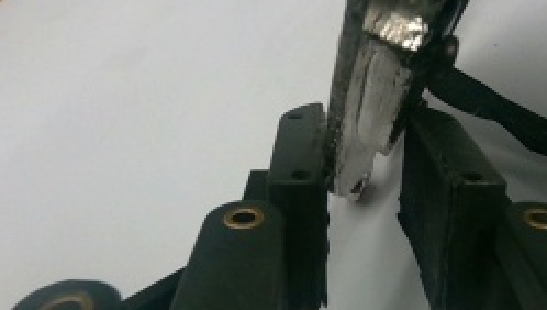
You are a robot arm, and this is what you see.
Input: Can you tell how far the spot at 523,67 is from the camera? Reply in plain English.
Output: Roughly 16cm from the viewpoint.
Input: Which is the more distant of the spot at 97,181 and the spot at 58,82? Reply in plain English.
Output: I'd go with the spot at 58,82.
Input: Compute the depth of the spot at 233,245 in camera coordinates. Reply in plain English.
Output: The camera is 7cm from the spot at 233,245.
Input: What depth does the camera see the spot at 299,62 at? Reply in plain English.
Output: 20cm or so.
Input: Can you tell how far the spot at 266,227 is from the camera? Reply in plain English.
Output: Maybe 7cm.
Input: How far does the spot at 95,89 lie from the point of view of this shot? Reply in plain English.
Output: Around 23cm.
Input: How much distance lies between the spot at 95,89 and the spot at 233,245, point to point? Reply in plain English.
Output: It comes to 18cm.
